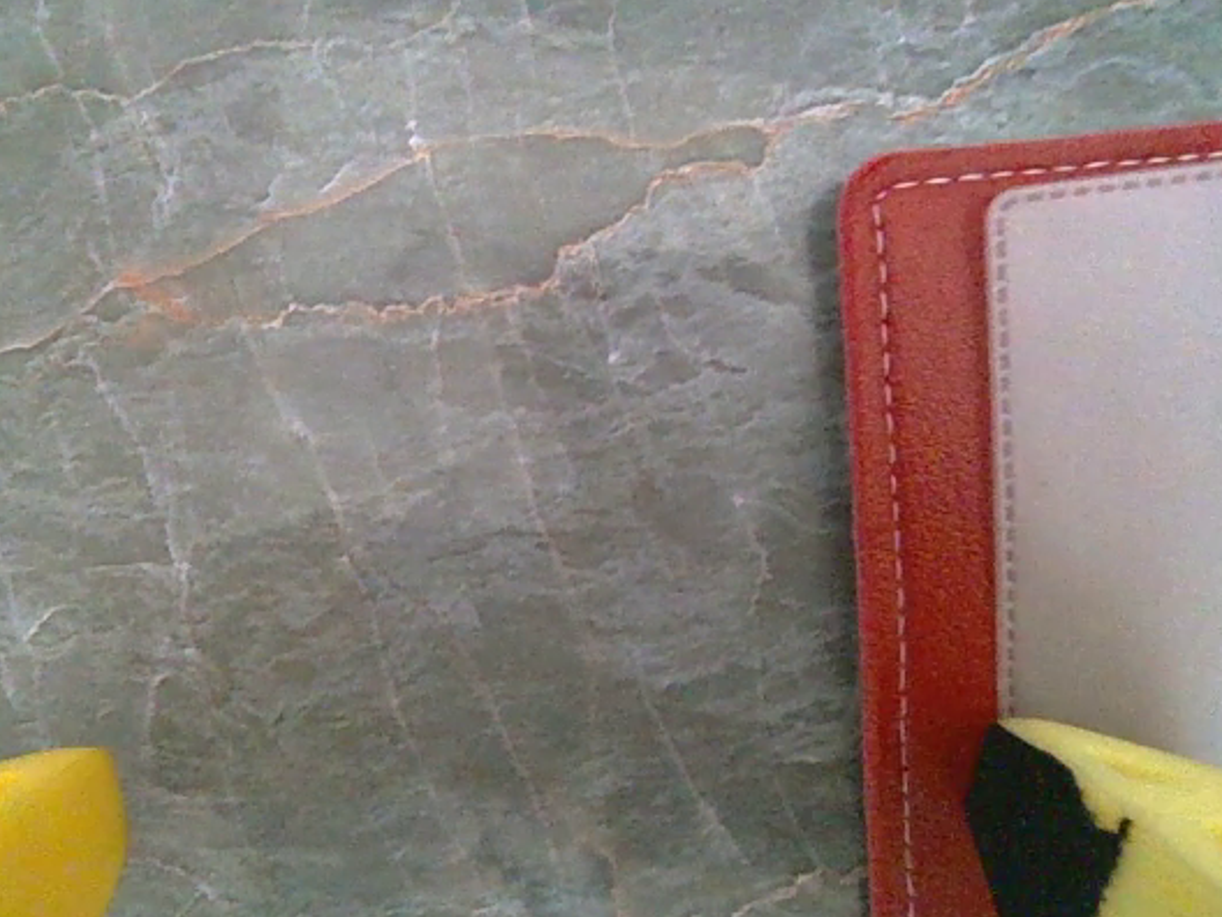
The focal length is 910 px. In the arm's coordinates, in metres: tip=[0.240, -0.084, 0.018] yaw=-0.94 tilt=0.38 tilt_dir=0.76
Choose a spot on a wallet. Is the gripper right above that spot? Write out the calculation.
Wallet: pixel (1065, 304)
Going straight down, the gripper lands at: (549, 731)
Offset right in the image ~ 0.054 m
Offset up in the image ~ 0.047 m
Image right, in the arm's axes = (cos(yaw), sin(yaw)) = (cos(-0.94), sin(-0.94)) = (0.590, -0.808)
Image up, in the arm's axes = (-sin(yaw), cos(yaw)) = (0.808, 0.590)
Move = offset right * image right + offset up * image up = 0.054 * (0.590, -0.808) + 0.047 * (0.808, 0.590) = (0.070, -0.016) m
New position = tip + move = (0.240, -0.084) + (0.070, -0.016) = (0.310, -0.100) m
Distance to move = sqrt(0.070**2 + (-0.016)**2) = 0.072 m
Lined up (within 0.02 m)? 0.072 >= 0.02, so no
